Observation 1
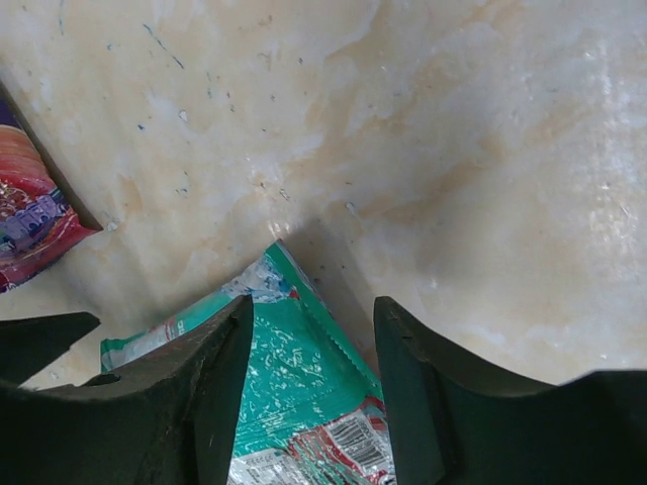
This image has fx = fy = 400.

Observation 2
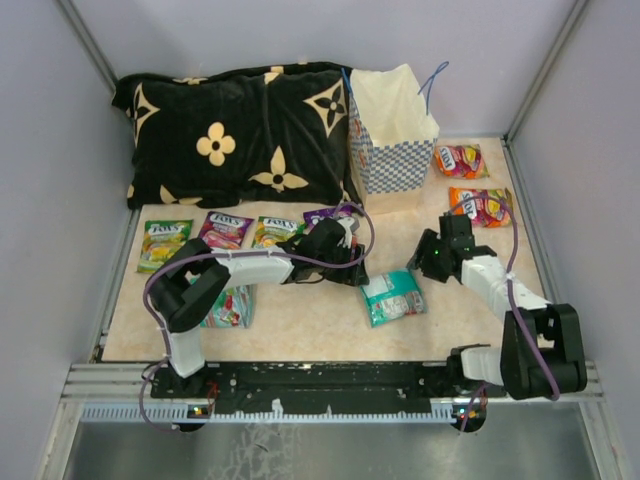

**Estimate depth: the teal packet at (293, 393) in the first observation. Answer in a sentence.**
The teal packet at (293, 393) in the first observation is at a depth of 17.0 centimetres.

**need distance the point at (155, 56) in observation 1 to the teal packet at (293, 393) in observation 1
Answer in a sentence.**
Taking depth into account, the point at (155, 56) in observation 1 and the teal packet at (293, 393) in observation 1 are 15.5 centimetres apart.

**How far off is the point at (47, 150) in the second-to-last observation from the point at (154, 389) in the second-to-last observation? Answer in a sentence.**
The distance from the point at (154, 389) in the second-to-last observation to the point at (47, 150) in the second-to-last observation is 20.5 centimetres.

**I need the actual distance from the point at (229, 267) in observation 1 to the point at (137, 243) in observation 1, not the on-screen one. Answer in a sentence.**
Between the point at (229, 267) in observation 1 and the point at (137, 243) in observation 1, the distance is 5.8 centimetres.

